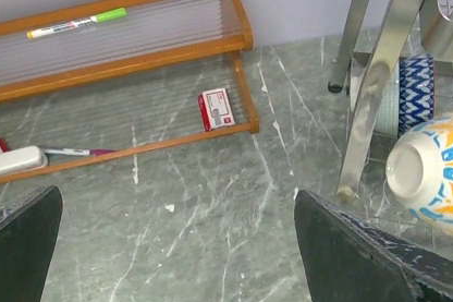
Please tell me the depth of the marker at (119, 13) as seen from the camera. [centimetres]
59.9 cm

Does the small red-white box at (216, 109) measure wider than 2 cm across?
yes

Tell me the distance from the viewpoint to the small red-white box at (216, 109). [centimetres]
65.5 cm

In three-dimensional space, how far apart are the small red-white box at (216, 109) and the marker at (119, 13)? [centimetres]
20.0 cm

